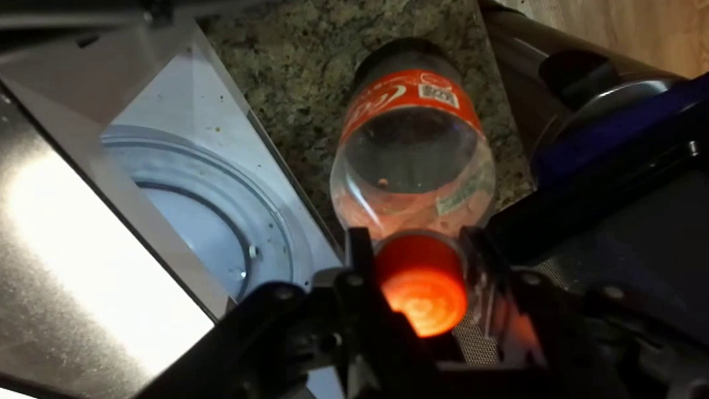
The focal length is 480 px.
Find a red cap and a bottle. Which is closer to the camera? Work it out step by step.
Red cap: pixel (420, 273), depth ≈ 14.8 cm
Bottle: pixel (414, 162), depth ≈ 19.5 cm
Depths: 14.8 < 19.5
Answer: red cap
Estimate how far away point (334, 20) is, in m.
0.41
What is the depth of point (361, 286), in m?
0.12
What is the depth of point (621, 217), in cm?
43.5
